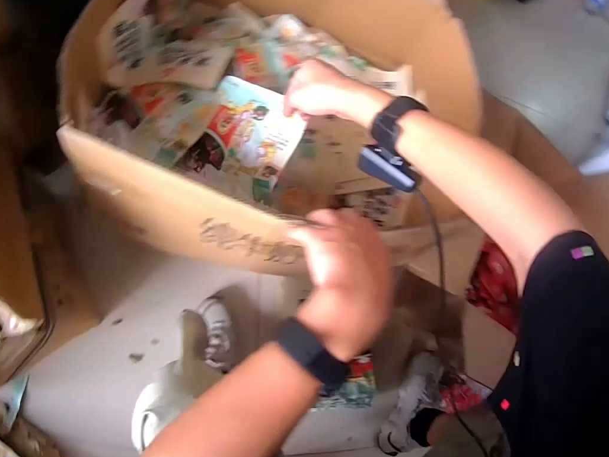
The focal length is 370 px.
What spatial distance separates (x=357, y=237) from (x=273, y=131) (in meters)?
0.24

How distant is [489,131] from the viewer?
2.575 ft

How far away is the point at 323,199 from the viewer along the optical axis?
2.178 ft

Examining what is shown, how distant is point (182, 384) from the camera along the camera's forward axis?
294mm

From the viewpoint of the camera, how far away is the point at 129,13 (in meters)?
0.49

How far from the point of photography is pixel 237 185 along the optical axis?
0.52m

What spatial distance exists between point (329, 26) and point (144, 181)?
1.873 ft

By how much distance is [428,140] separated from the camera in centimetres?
30.2

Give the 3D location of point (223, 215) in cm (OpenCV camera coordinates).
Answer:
(-9.6, -1.4, 42.2)

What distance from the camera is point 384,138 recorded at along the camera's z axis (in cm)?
33.9

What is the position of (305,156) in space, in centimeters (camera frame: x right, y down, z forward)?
(0.2, -13.2, 66.5)

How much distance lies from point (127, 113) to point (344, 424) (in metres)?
0.82

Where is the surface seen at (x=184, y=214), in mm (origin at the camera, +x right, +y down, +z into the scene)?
(-153, -16, 445)

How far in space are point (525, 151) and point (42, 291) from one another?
39.63 inches

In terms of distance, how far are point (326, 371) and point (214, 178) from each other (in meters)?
0.38

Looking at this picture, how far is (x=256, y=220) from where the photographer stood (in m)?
0.41

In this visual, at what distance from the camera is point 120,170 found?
379 mm
